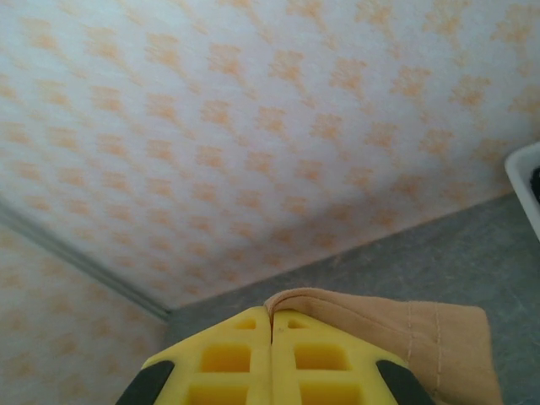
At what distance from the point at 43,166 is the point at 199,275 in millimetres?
436

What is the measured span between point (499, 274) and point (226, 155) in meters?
0.496

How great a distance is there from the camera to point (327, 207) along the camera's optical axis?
678mm

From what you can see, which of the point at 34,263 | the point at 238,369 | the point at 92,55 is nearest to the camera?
the point at 238,369

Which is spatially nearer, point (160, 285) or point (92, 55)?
point (92, 55)

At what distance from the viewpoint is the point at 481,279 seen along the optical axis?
52.4 centimetres

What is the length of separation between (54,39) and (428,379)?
2.057ft

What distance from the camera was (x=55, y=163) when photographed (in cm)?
65.8

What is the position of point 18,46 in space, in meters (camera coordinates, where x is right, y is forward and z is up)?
(-0.397, 0.509, 0.238)

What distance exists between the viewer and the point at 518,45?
0.453 meters

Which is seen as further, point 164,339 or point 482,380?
point 164,339

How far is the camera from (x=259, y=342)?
0.071 metres

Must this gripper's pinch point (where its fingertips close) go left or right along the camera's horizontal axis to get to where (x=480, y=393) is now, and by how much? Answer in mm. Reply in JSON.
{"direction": "right", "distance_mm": 54}

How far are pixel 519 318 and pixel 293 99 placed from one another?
0.460 meters

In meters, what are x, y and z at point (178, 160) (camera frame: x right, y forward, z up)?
(-0.182, 0.632, 0.075)

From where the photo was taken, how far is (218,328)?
0.252ft

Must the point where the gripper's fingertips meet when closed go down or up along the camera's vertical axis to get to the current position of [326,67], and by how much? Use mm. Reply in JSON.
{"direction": "up", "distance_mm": 234}

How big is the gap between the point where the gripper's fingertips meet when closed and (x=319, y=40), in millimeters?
463

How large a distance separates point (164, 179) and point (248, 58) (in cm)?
30.3

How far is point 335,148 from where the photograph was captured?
1.922ft

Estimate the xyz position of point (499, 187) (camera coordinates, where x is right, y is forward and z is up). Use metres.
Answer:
(0.414, 0.600, 0.022)

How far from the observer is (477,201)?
2.021 ft

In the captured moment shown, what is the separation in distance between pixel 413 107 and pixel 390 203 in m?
0.204

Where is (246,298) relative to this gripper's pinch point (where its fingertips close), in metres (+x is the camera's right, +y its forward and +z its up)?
(-0.067, 0.726, -0.210)

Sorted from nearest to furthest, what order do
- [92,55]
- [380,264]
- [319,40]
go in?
[319,40] → [92,55] → [380,264]

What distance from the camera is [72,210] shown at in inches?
29.52

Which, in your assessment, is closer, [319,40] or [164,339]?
[319,40]
